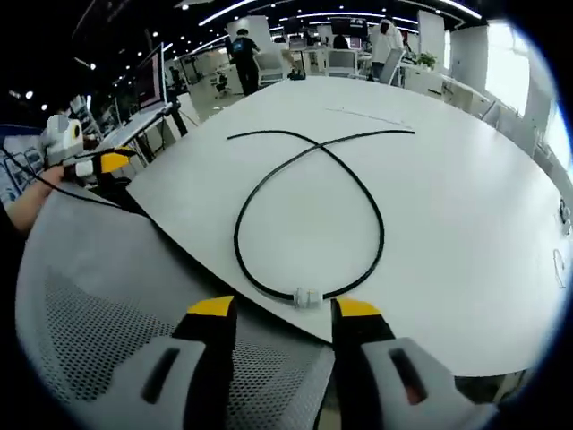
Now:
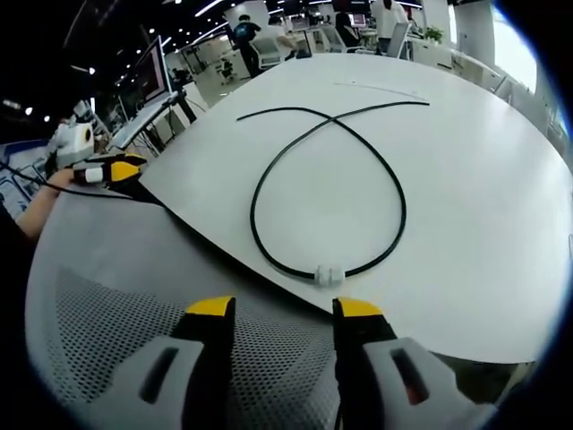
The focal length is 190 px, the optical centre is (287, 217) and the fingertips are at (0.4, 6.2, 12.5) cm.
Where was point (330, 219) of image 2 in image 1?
[310, 244]
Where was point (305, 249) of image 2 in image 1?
[285, 272]
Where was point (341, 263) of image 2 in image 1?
[319, 287]
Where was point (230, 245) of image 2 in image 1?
[213, 264]
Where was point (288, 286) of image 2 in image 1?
[268, 306]
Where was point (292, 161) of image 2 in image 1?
[278, 185]
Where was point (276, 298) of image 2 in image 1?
[255, 317]
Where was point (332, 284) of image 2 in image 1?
[310, 305]
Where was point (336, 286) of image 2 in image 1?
[314, 307]
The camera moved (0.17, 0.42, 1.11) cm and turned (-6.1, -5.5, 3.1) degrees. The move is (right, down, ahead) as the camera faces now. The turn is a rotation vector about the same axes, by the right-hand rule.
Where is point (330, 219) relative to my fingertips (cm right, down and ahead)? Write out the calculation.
Match in image 1: (310, 244)
Lens distortion: small
Corrected for the turn = (310, 244) rotated by (6.1, 5.5, -3.1) degrees = (329, 222)
Disparity in y = 222 - 219 = 3 px, too small to triangulate
Depth ≈ 24.4 cm
Right of the camera ≈ 5.7 cm
Down from the camera ≈ 0.3 cm
Offset = (right, down, depth) - fingertips = (5.7, 0.3, 24.4) - (0.4, 6.2, 12.5) = (5.3, -5.9, 11.9) cm
If I closed now, would that point be between the fingertips? no
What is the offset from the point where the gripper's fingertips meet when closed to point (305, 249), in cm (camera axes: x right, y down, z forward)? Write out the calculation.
Match in image 1: (285, 272)
Lens distortion: small
Corrected for the turn = (285, 272) rotated by (6.1, 5.5, -3.1) degrees = (305, 250)
Disparity in y = 250 - 249 = 1 px, too small to triangulate
Depth ≈ 23.1 cm
Right of the camera = (x - centre x) × depth / focal length = (305 - 287) × 23.1 / 190 = 2.2 cm
Down from the camera = (y - centre y) × depth / focal length = (249 - 217) × 23.1 / 190 = 3.9 cm
Offset = (right, down, depth) - fingertips = (2.2, 3.9, 23.1) - (0.4, 6.2, 12.5) = (1.8, -2.3, 10.6) cm
If I closed now, would that point be between the fingertips? no
